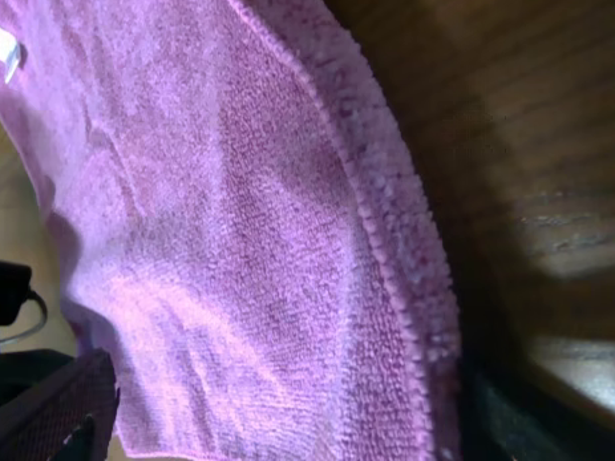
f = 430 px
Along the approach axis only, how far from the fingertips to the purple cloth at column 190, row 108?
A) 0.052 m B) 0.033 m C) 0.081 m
C) 0.081 m
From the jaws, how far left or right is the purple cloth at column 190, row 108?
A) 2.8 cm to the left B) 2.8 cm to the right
A) 2.8 cm to the left
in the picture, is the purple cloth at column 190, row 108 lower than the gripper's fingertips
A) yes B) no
B) no
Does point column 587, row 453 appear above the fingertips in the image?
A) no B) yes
A) no
